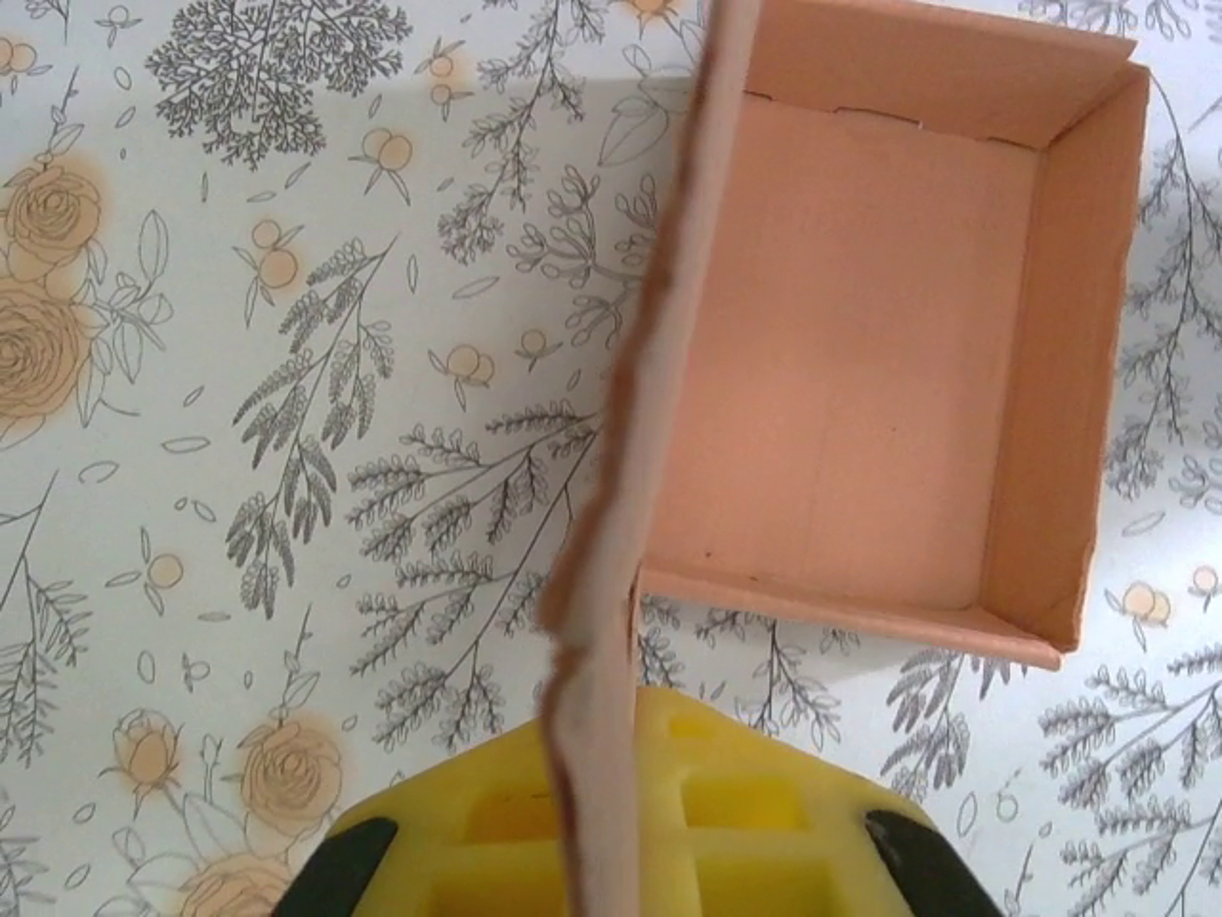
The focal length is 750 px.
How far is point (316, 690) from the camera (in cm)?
19.9
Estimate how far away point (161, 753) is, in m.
0.196
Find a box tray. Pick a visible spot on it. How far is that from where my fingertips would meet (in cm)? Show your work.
Where the fingertips would meet: at (631, 732), depth ≈ 9.4 cm
Box tray: at (881, 344), depth ≈ 21.0 cm
Forward = object depth − fingertip depth = 21.0 − 9.4 = 11.6 cm
Right of the fingertips ≈ 7.3 cm
Down from the fingertips ≈ -6.7 cm
Distance = √(forward² + right² + down²) = √(11.6² + 7.3² + (-6.7)²) = 15.3 cm
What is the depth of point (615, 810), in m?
0.064
